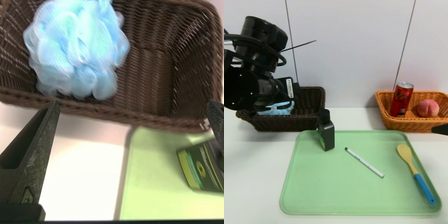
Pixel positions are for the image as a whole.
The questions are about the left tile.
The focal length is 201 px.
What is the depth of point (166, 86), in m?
0.346
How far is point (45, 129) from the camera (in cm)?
9.8
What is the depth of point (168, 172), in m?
0.308
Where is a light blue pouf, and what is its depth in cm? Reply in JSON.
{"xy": [76, 50], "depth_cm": 22.9}
